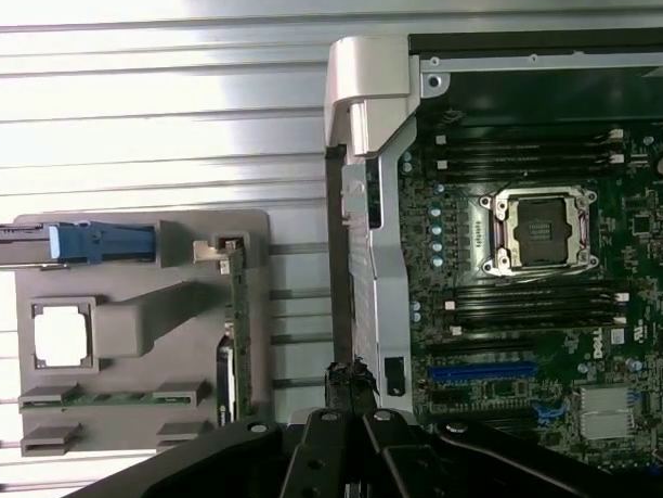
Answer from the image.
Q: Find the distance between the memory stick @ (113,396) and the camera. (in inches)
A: 14.0
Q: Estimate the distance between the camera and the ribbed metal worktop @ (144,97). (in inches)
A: 14.6
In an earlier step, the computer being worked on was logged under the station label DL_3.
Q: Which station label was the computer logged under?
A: DL_3
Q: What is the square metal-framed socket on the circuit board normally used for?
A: Holding a processor
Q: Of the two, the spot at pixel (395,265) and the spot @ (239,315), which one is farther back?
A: spot @ (239,315)
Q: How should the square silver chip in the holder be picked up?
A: Hold it by its edges and avoid touching the contacts underneath.
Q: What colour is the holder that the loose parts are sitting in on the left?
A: Grey
